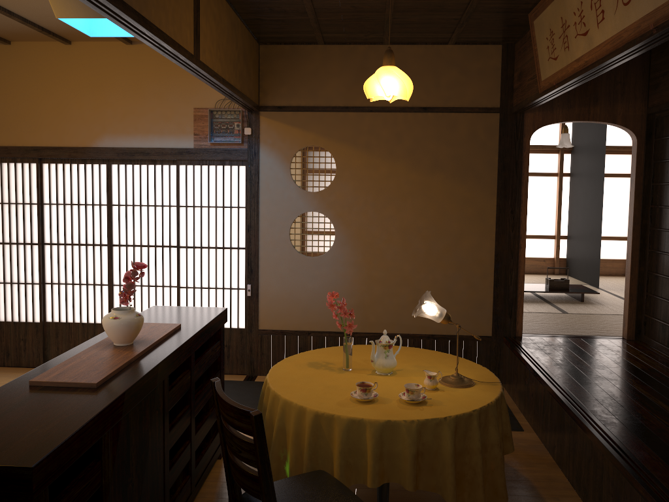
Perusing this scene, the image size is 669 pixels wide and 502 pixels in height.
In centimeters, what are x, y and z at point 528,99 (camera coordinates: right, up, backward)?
(153, 106, -456)

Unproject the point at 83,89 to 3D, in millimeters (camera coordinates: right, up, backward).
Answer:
(-2311, 1327, -5328)

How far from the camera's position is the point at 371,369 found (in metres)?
3.39

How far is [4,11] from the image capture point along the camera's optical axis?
14.2ft

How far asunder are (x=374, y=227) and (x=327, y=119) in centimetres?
105

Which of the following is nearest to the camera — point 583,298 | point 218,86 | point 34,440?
point 34,440

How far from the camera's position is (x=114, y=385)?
2.24 meters

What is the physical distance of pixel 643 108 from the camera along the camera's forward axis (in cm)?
504

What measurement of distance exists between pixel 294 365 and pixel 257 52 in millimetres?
2949

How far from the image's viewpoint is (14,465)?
1592 millimetres

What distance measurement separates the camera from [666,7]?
2422 millimetres

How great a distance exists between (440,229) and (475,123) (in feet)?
3.22

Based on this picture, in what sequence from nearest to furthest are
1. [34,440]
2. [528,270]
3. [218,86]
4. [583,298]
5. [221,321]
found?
[34,440], [221,321], [218,86], [583,298], [528,270]

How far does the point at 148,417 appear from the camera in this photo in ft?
8.12

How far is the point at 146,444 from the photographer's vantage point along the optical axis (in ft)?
8.07

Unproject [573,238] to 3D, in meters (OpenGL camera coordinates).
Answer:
(3.73, -0.07, -9.04)

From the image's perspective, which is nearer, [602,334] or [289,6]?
[289,6]

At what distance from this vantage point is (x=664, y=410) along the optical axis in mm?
3511

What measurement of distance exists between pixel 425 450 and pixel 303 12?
3156mm

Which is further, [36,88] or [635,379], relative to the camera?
[36,88]

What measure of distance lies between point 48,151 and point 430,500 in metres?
4.46

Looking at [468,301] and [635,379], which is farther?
[468,301]

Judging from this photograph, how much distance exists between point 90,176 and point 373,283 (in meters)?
4.39
